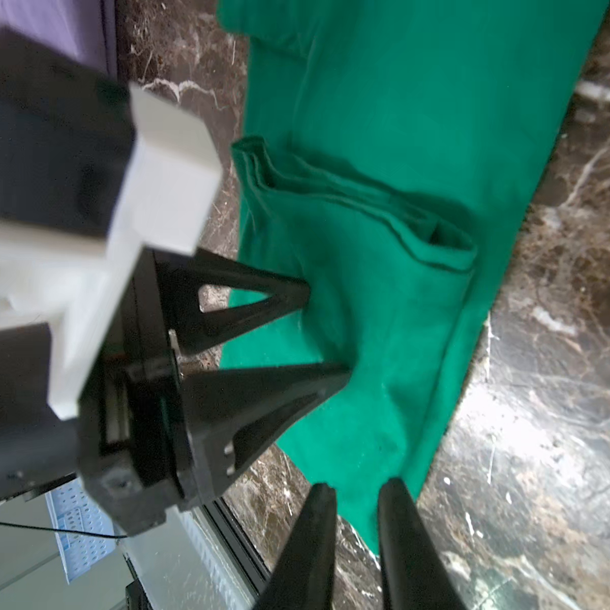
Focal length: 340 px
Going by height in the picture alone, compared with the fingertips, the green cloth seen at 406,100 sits higher.
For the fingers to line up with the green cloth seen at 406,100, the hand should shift 19 mm to the right.
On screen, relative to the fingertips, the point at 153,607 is lower.
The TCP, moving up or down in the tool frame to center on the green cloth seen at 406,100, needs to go 95 mm up.
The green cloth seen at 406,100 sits 139 mm from the camera.
